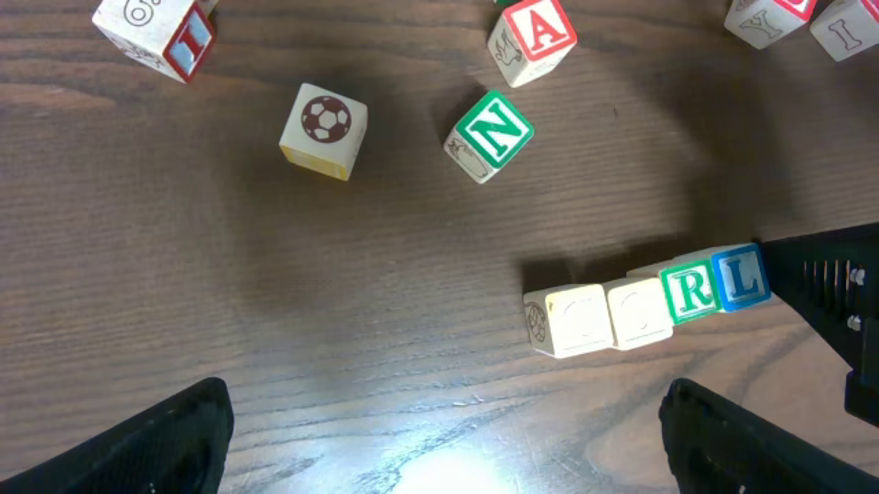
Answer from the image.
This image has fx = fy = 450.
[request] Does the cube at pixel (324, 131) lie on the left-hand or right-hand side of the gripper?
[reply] left
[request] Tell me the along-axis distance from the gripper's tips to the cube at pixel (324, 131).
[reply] about 0.12m
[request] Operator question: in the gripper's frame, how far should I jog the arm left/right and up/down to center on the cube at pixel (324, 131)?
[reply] left 0.05m and up 0.03m
